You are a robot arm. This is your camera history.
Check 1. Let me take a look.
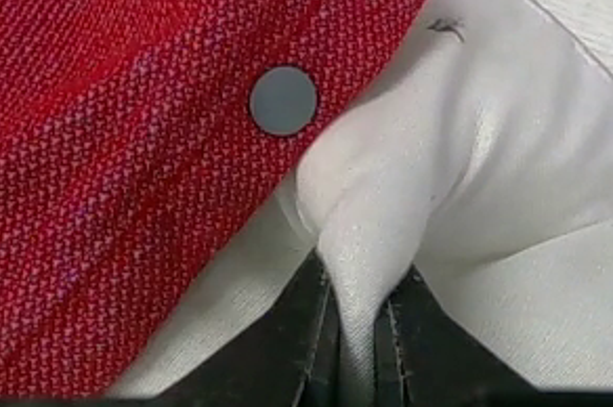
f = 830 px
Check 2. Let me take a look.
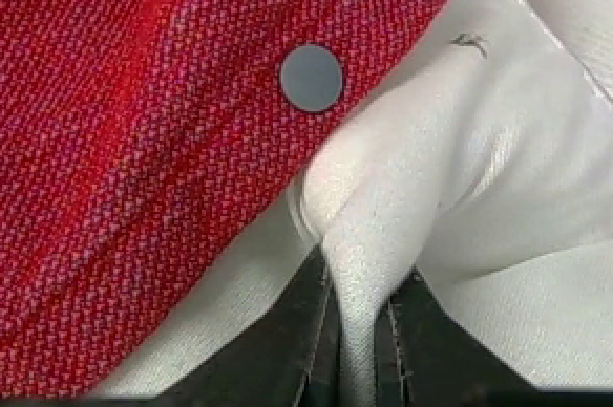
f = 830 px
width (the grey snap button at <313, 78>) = 12 millimetres
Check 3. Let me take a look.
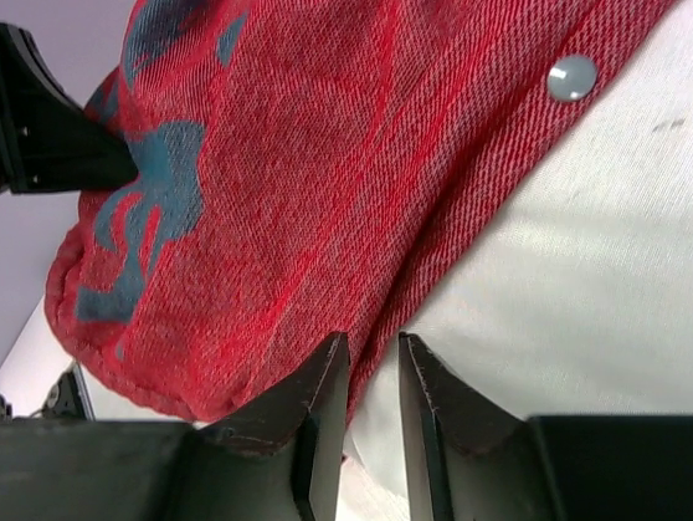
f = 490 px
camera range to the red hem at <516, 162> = 126 millimetres
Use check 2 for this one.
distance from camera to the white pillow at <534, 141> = 154 millimetres
